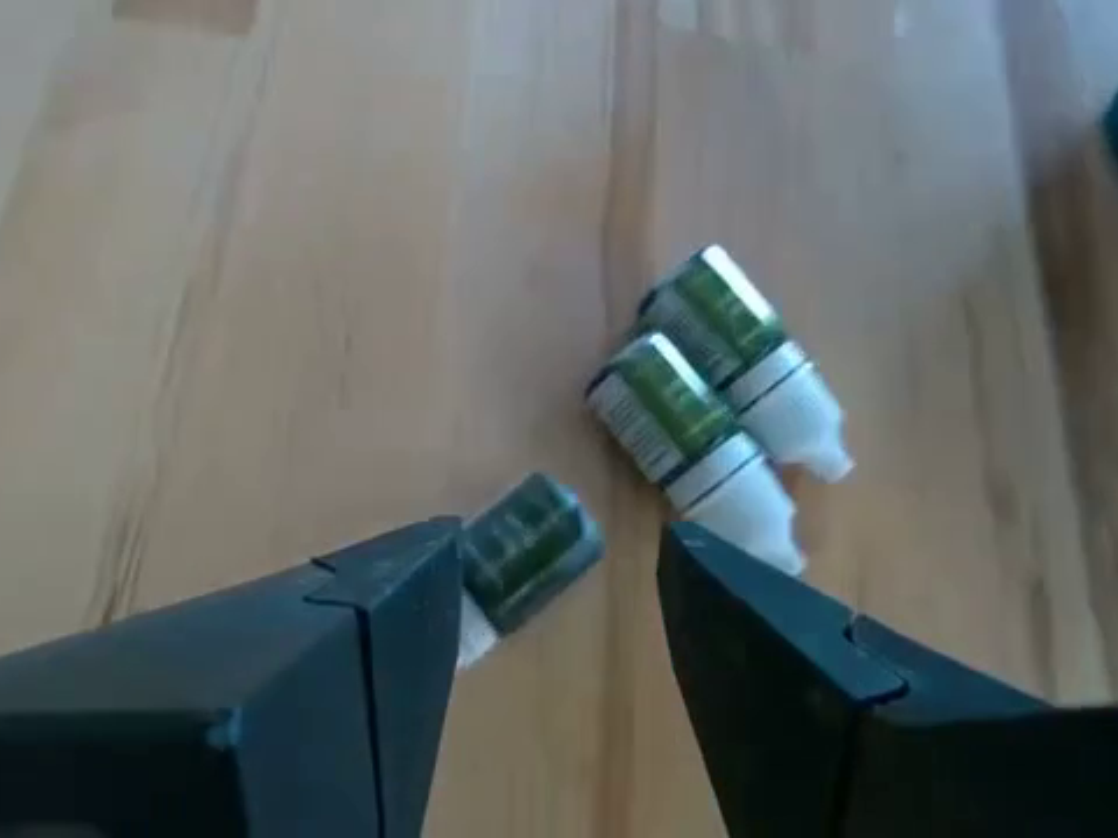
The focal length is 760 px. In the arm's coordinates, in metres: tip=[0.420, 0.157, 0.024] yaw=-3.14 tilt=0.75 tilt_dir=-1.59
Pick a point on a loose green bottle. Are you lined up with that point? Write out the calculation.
Loose green bottle: at (529, 552)
Spot straight below the gripper: (564, 562)
Offset right in the image ≈ -0.005 m
Offset up in the image ≈ 0.002 m
Image right, in the arm's axes = (cos(yaw), sin(yaw)) = (cos(-3.14), sin(-3.14)) = (-1.000, -0.002)
Image up, in the arm's axes = (-sin(yaw), cos(yaw)) = (0.002, -1.000)
Move = offset right * image right + offset up * image up = -0.005 * (-1.000, -0.002) + 0.002 * (0.002, -1.000) = (0.005, -0.002) m
Goal = tip + move = (0.420, 0.157) + (0.005, -0.002) = (0.425, 0.155) m
Distance to move = sqrt(0.005^2 + (-0.002)^2) = 0.005 m
Lined up (within 0.02 m)? 0.005 < 0.02, so yes
